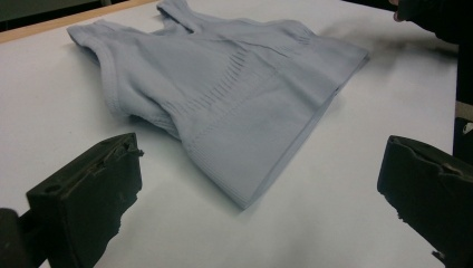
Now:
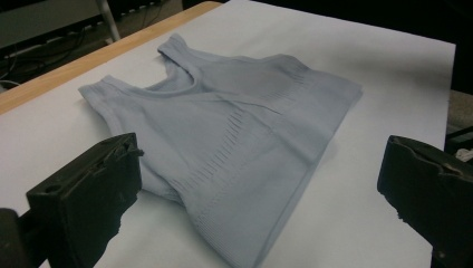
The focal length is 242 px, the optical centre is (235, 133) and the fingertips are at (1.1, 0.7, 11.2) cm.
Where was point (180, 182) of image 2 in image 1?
[173, 105]
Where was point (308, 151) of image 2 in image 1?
[315, 95]
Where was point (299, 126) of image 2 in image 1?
[306, 70]
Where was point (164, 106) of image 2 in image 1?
[161, 40]
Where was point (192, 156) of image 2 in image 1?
[188, 86]
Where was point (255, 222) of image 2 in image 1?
[256, 156]
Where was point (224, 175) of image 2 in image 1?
[223, 106]
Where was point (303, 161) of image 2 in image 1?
[310, 105]
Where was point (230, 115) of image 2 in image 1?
[232, 55]
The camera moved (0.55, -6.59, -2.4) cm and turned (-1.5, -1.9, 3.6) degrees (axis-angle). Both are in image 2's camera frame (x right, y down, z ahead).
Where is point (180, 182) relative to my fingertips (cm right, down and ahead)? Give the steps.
Match in image 1: (173, 105)
Lens distortion: small
Corrected for the turn = (173, 105) rotated by (1.5, 1.9, -3.6) degrees = (179, 102)
Shift in y = 102 − 182 = -80 px
Pixels from centre = 102 − 133 = -31 px
Depth = (focal length × move down − pixels from centre × move ahead) / shift = (242 × (-6.59) − (-31) × (-2.4)) / (-80) = (-1594.78 − 74.4) / (-80) = -1669.18 / (-80) = 20.9 cm
Right of the camera = (x − centre x) × depth / focal length = (180 − 235) × 20.9 / 242 = -4.8 cm
Down from the camera = (y − centre y) × depth / focal length = (182 − 133) × 20.9 / 242 = 4.2 cm
Offset = (right, down, depth) − fingertips = (-4.8, 4.2, 20.9) − (1.1, 0.7, 11.2) = (-5.9, 3.5, 9.7) cm
Would closing now pinch that exact spot? no
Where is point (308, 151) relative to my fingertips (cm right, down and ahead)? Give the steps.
Match in image 1: (315, 95)
Lens distortion: small
Corrected for the turn = (315, 95) rotated by (1.5, 1.9, -3.6) degrees = (322, 83)
Shift in y = 83 − 151 = -68 px
Pixels from centre = 83 − 133 = -50 px
Depth = (focal length × move down − pixels from centre × move ahead) / shift = (242 × (-6.59) − (-50) × (-2.4)) / (-68) = (-1594.78 − 120) / (-68) = -1714.78 / (-68) = 25.2 cm
Right of the camera = (x − centre x) × depth / focal length = (308 − 235) × 25.2 / 242 = 7.6 cm
Down from the camera = (y − centre y) × depth / focal length = (151 − 133) × 25.2 / 242 = 1.9 cm
Offset = (right, down, depth) − fingertips = (7.6, 1.9, 25.2) − (1.1, 0.7, 11.2) = (6.5, 1.2, 14.0) cm
Would closing now pinch that exact spot? no
